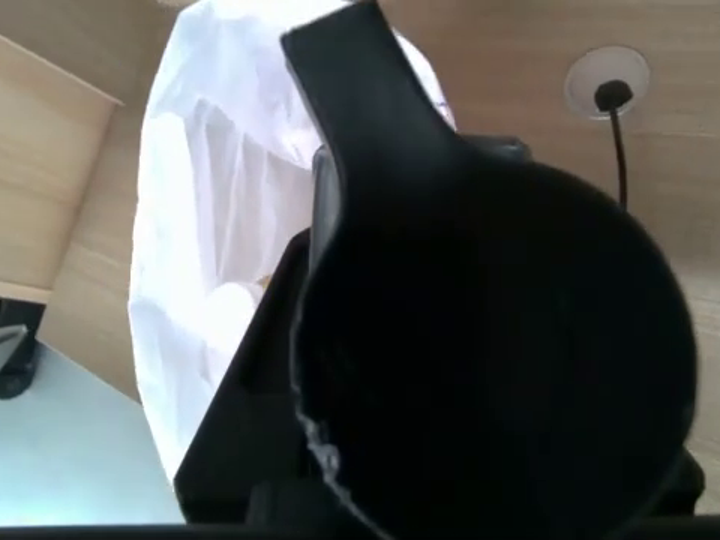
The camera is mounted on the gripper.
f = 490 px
Q1. In terms of depth, which comes first from the camera: the spot at pixel (41, 75) or the spot at pixel (177, 264)?
A1. The spot at pixel (177, 264)

Q2. In terms of depth, which comes first from the camera: the spot at pixel (662, 81) or the spot at pixel (41, 47)?
A2. The spot at pixel (662, 81)

Q3. In terms of depth, which comes first from the camera: the spot at pixel (110, 363) or the spot at pixel (95, 135)?
A3. The spot at pixel (110, 363)

